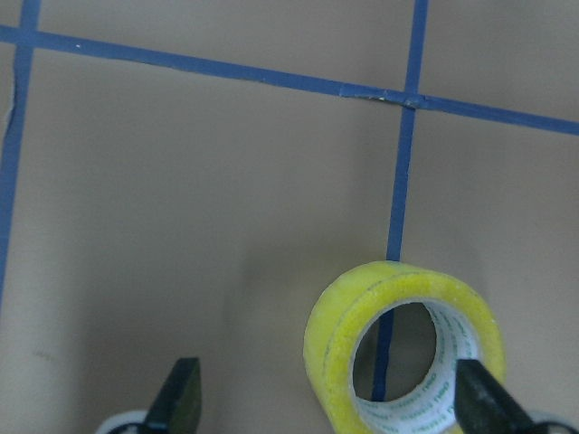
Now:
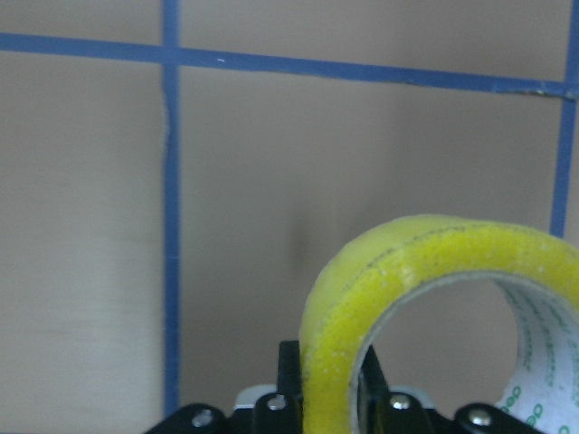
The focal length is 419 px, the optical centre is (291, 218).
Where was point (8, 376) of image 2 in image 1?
out of view
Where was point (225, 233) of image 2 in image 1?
out of view
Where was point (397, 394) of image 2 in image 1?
on the gripper
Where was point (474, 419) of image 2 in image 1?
on the gripper
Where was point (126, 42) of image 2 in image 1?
out of view
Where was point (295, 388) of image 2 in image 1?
on the gripper
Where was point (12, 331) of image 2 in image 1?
out of view
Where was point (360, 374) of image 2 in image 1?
on the gripper
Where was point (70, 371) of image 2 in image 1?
out of view
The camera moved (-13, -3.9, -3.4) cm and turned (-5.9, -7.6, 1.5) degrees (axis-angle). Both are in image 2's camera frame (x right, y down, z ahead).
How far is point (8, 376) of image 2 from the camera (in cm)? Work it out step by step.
Same point in image 1: out of view, so can't triangulate
Depth by eye ≈ 29.6 cm
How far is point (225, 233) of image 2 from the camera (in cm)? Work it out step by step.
Same point in image 1: out of view, so can't triangulate
Depth by eye ≈ 29.2 cm
